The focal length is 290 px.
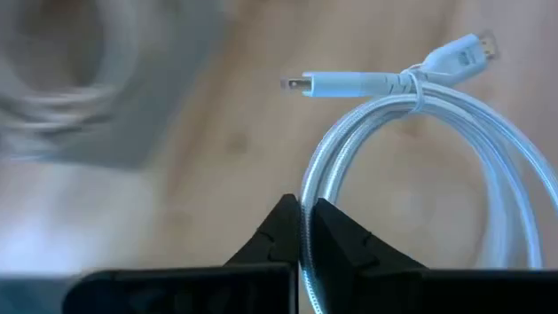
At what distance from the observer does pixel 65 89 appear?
257mm

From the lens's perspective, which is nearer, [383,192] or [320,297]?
[320,297]

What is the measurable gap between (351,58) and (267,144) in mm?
111

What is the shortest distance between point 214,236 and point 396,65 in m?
0.22

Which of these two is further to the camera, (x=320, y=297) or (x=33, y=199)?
(x=33, y=199)

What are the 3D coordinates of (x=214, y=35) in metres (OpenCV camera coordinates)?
(-0.066, -0.123, 0.294)

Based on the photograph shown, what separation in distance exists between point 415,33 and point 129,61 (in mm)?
246

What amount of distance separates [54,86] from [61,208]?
12.6cm

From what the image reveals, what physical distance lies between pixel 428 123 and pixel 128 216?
287 mm

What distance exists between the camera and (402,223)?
0.22 m

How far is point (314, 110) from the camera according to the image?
262mm

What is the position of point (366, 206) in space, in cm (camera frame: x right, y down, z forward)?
(7.1, 4.0, 23.1)

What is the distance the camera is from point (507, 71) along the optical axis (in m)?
0.23

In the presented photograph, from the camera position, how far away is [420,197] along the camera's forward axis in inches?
8.78

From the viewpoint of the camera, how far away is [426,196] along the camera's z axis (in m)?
0.22

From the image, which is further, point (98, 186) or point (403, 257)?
point (98, 186)

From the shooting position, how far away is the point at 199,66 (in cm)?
28.6

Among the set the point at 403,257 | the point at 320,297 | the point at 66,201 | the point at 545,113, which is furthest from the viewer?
the point at 66,201

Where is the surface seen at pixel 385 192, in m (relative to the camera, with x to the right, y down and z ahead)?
(0.086, 0.029, 0.230)

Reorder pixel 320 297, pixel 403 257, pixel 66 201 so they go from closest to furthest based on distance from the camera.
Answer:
pixel 403 257 < pixel 320 297 < pixel 66 201

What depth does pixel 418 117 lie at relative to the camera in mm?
239

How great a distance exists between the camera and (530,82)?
225mm

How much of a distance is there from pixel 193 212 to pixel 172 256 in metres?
0.04
